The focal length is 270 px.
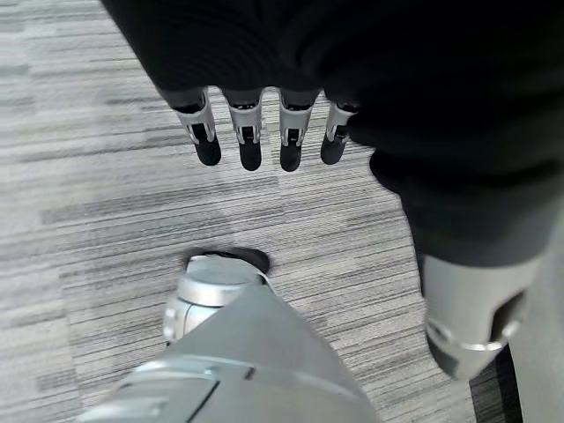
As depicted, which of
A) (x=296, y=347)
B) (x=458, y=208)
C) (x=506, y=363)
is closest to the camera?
(x=458, y=208)

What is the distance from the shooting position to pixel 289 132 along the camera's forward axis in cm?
15.4

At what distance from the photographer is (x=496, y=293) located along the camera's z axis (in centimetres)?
7.0

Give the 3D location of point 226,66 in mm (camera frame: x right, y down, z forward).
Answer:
(-16, -41, 70)

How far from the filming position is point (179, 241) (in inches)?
22.08

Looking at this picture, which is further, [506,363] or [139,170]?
[506,363]

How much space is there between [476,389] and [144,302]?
819 millimetres

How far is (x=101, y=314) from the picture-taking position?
51.7 cm

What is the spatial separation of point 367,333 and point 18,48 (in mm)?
944

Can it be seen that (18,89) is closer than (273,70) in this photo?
No

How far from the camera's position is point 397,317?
661 millimetres

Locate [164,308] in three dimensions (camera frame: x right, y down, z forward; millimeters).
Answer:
(-243, 161, 541)

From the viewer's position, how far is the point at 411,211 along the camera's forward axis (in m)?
0.066

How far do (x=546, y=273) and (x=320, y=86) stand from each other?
55.7 cm

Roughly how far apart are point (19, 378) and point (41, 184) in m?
0.351

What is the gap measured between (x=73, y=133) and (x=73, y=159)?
5.3 cm

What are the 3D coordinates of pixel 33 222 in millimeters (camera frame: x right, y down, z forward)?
(-472, -8, 507)

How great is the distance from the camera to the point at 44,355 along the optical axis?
489 mm

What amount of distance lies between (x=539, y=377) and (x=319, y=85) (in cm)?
67.4

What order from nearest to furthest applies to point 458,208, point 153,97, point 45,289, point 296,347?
point 458,208 < point 296,347 < point 45,289 < point 153,97

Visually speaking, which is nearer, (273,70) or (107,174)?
(273,70)

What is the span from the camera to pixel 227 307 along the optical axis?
256 millimetres

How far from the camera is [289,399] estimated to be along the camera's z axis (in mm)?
139
